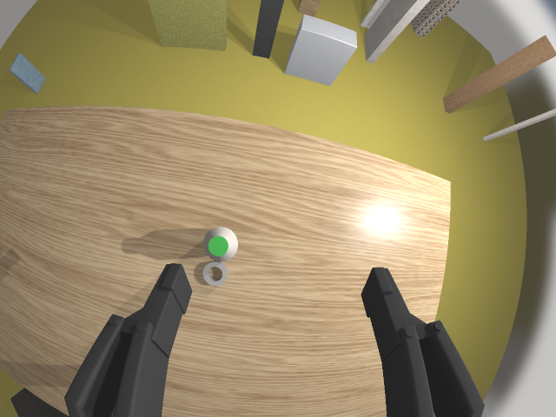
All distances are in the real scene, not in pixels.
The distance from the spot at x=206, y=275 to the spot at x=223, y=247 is 16.8 cm.
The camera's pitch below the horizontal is 78 degrees.
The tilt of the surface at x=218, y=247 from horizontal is 0 degrees.
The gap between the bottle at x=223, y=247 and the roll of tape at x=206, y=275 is 1.6 cm.
